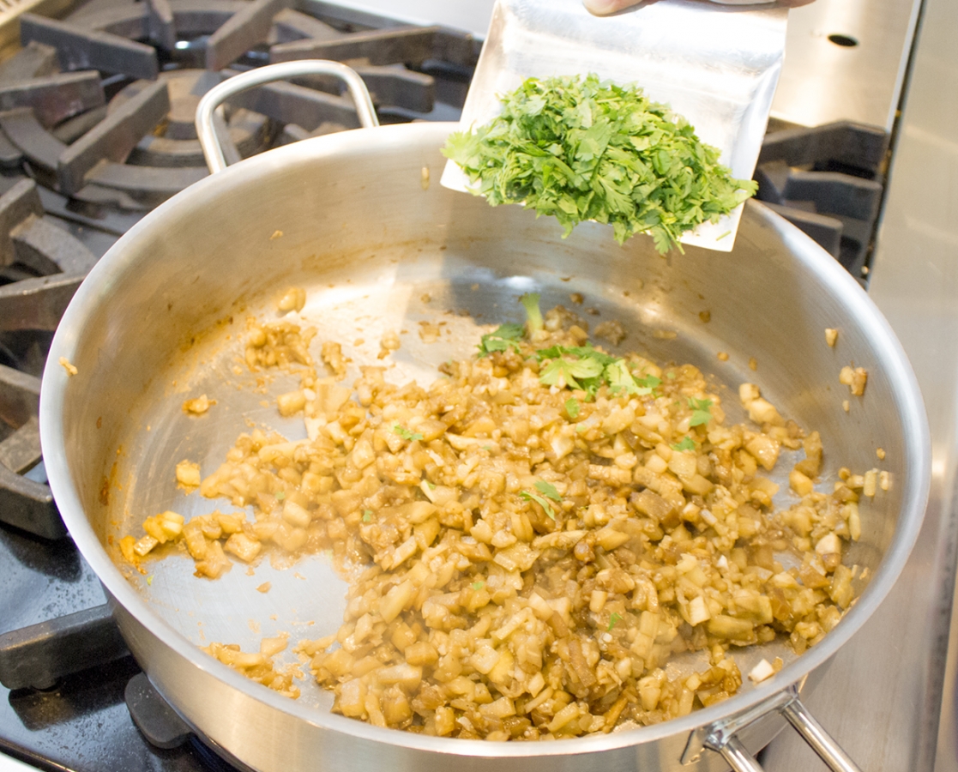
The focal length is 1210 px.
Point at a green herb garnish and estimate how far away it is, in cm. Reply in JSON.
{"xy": [598, 160], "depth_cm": 60.4}
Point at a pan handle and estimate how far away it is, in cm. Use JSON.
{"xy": [268, 76], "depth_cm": 62.6}
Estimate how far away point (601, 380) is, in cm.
64.9
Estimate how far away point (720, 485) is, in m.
0.615
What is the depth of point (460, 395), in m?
0.636
